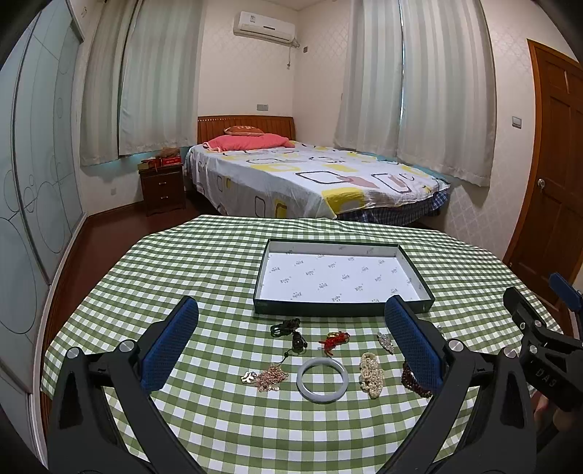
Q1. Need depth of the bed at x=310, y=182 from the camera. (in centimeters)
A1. Estimated at 89.2 cm.

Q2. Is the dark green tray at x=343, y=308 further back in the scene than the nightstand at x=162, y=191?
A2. no

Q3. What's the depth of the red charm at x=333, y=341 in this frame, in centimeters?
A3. Around 30.7 cm.

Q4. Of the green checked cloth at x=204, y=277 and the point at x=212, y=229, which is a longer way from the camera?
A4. The point at x=212, y=229, it's more distant.

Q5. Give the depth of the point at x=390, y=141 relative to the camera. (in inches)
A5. Looks like 71.4 in.

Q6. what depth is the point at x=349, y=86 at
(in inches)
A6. I'd estimate 75.7 in.

